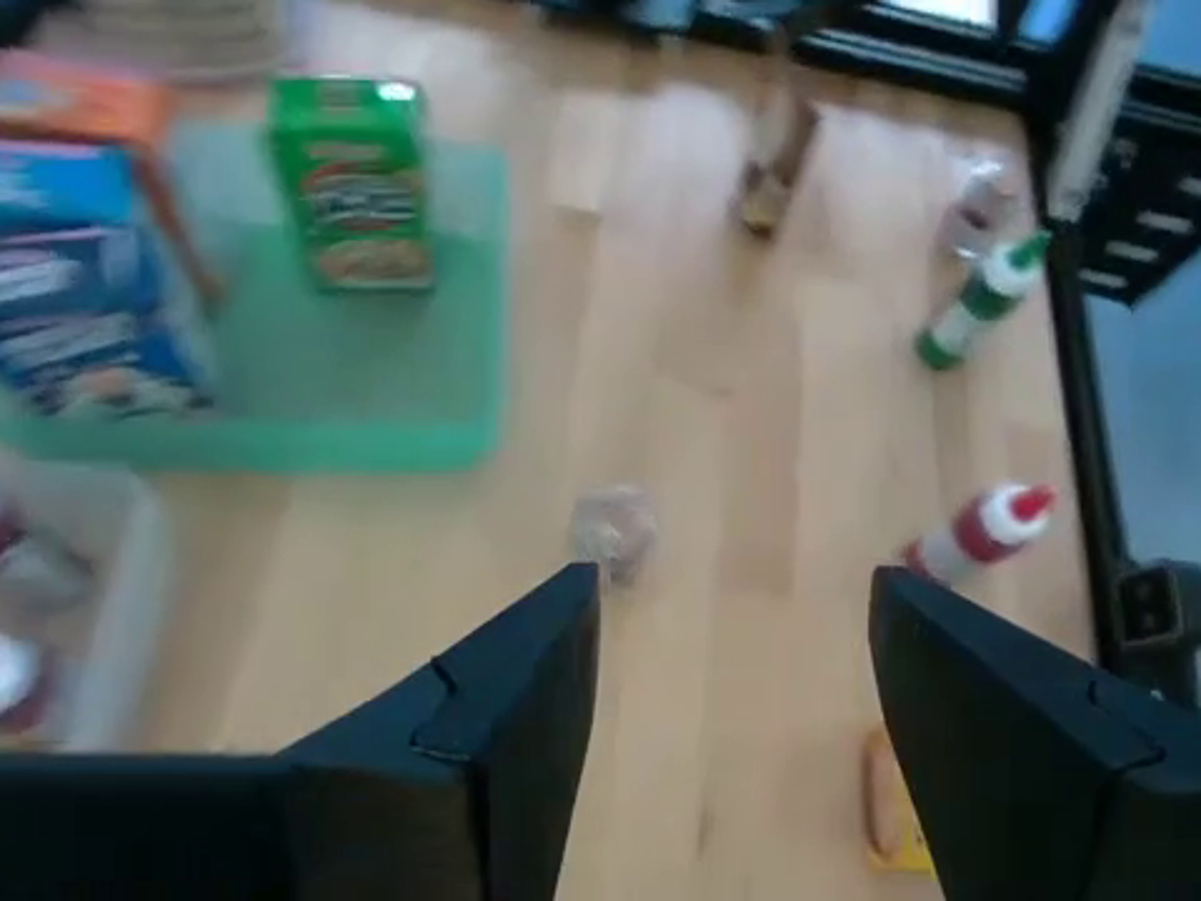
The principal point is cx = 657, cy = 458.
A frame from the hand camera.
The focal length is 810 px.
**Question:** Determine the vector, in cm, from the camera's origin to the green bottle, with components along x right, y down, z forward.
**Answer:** [19.9, -10.3, 46.4]

